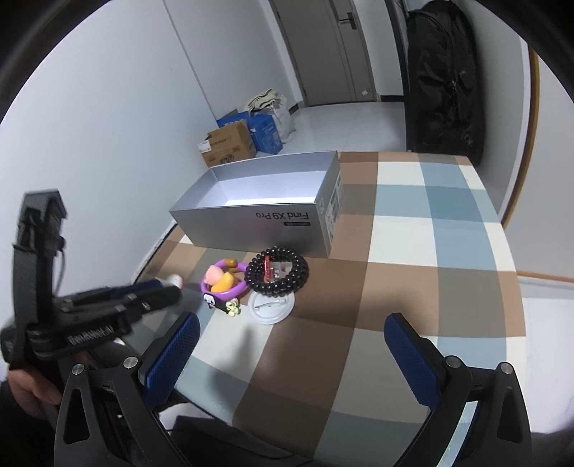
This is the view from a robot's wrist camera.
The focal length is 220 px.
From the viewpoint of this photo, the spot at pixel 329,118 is 171 cm away.
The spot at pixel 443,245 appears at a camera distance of 17 cm.
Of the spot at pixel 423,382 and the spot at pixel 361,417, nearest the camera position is the spot at pixel 423,382.
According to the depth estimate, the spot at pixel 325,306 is 17 cm from the camera.
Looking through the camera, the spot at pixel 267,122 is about 124 cm away.
